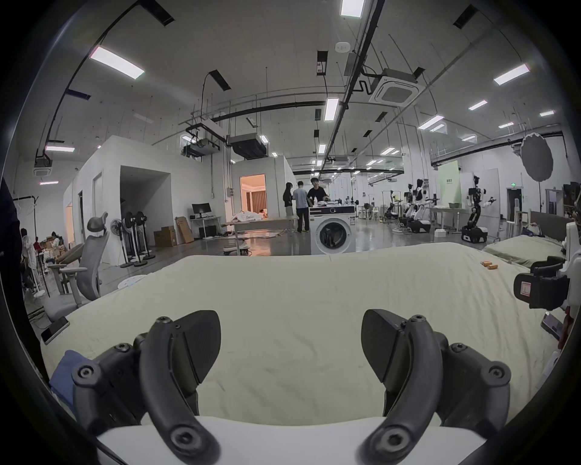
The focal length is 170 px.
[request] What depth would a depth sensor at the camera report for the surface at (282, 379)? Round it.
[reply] 0.2 metres
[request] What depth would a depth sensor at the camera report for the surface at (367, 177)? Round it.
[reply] 7.5 metres
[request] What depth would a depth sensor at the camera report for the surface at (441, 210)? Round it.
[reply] 3.7 metres
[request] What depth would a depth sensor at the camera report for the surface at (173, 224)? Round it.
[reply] 4.7 metres
